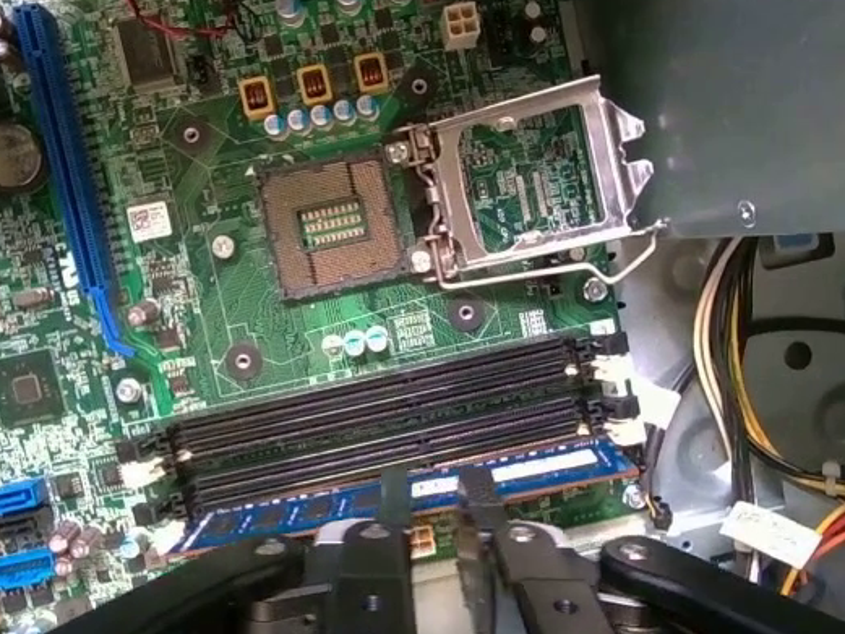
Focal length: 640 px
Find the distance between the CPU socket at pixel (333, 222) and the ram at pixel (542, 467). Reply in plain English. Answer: I'd say 9.9cm.
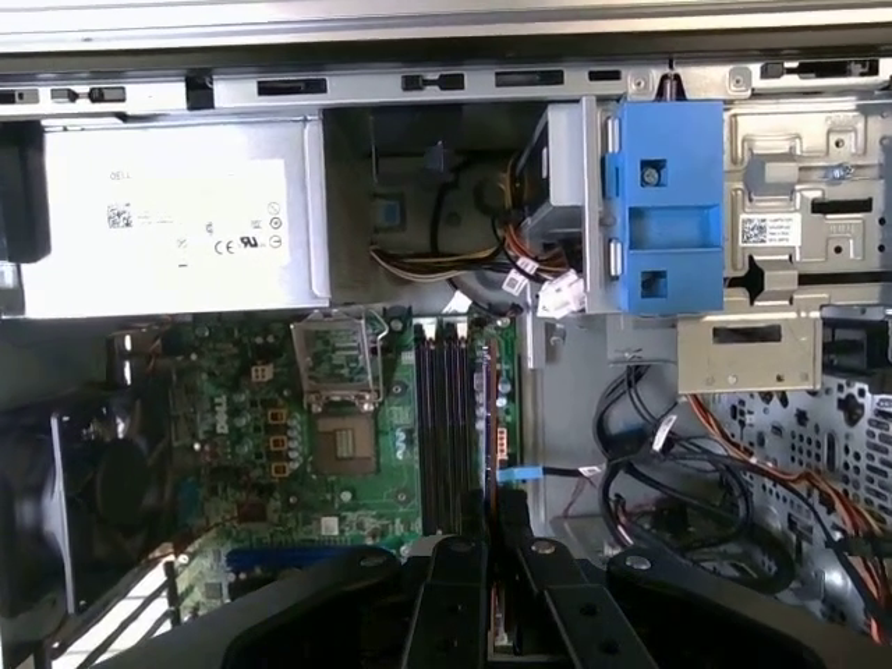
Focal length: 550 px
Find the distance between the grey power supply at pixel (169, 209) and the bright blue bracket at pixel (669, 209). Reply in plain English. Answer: I'd say 20.4cm.
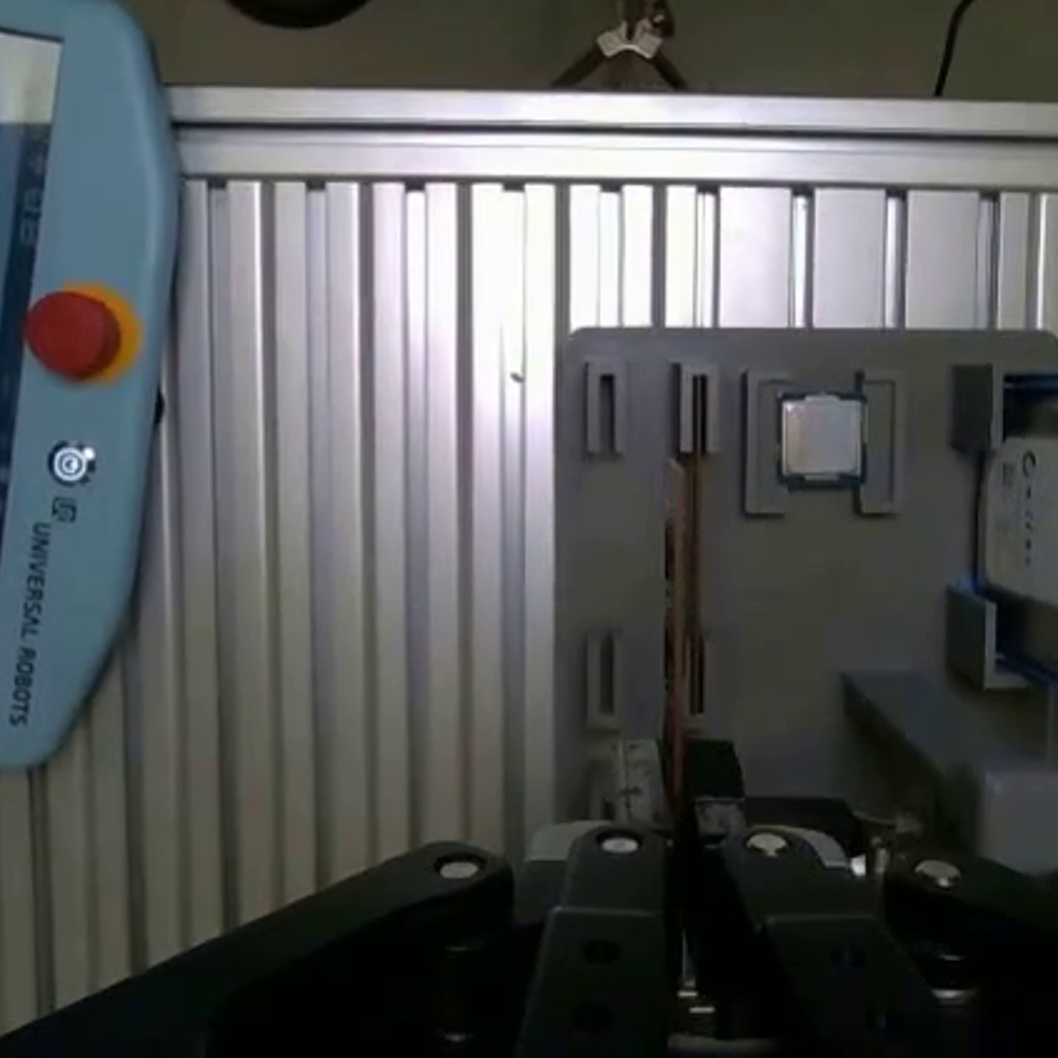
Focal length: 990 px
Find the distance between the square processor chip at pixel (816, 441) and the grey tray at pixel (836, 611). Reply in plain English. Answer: I'd say 7.3cm.
